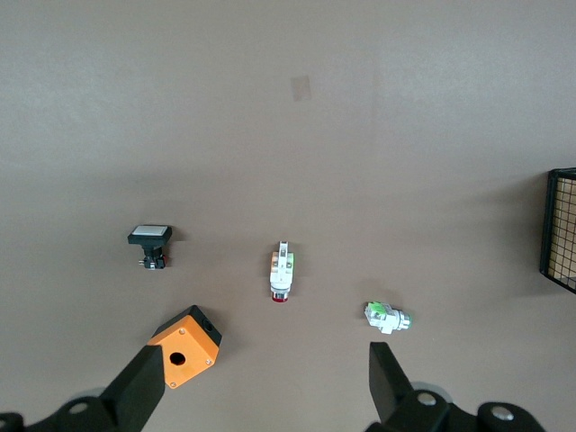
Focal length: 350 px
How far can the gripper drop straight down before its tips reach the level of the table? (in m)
approximately 0.331 m
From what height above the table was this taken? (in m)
approximately 0.473 m
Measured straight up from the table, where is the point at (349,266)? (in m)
approximately 0.000 m
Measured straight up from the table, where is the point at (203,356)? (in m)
approximately 0.065 m
